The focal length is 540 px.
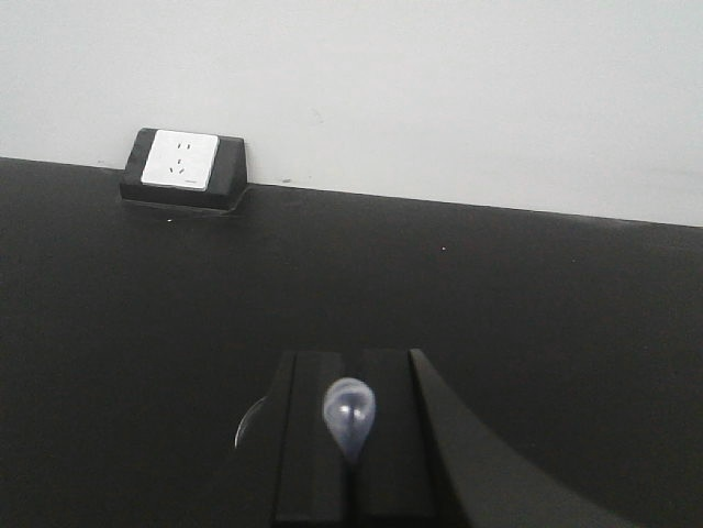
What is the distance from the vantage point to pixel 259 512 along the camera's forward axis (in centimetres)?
7.2

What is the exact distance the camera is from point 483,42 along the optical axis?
2.159 ft

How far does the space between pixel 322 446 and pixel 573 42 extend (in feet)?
2.224

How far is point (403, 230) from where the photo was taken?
0.696 m

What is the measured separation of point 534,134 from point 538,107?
3.6 centimetres

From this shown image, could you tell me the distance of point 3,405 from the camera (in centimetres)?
42.2

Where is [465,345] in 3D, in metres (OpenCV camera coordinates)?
(0.108, 0.095, 0.514)

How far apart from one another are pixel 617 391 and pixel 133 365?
0.419m

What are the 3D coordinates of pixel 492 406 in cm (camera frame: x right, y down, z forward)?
(11.7, 13.3, 45.1)

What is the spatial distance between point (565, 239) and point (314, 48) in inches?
15.75

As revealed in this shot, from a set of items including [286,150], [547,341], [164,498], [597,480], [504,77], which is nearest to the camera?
[164,498]

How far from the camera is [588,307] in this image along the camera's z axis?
1.897 feet

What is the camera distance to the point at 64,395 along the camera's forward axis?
435 millimetres

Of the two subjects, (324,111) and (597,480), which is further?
(324,111)

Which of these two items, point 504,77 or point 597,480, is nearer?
point 597,480

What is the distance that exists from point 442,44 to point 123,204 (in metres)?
0.452

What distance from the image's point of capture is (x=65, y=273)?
0.572m

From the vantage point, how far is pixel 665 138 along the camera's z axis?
693mm

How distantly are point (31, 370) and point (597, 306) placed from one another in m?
0.544

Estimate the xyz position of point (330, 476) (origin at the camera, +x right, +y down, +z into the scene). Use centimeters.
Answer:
(-0.3, 3.5, 8.2)

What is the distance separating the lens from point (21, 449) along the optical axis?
390 mm

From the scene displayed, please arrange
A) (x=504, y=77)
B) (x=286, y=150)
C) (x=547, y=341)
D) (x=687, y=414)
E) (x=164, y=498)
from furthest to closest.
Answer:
(x=286, y=150), (x=504, y=77), (x=547, y=341), (x=687, y=414), (x=164, y=498)

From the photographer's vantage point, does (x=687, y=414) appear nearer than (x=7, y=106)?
Yes
